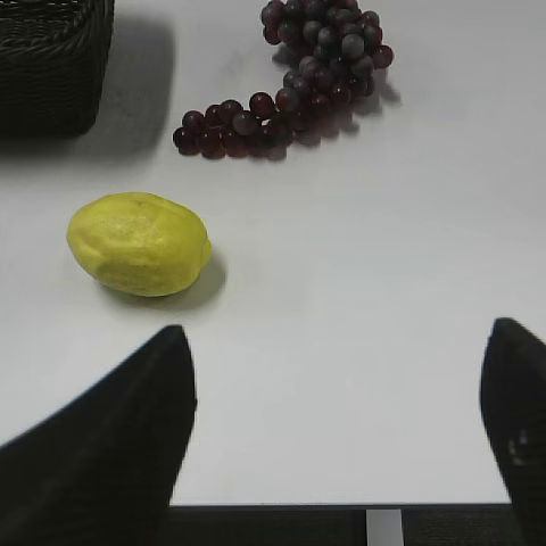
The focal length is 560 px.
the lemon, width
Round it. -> Probably around 3 inches.
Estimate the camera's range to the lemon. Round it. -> About 13 inches.
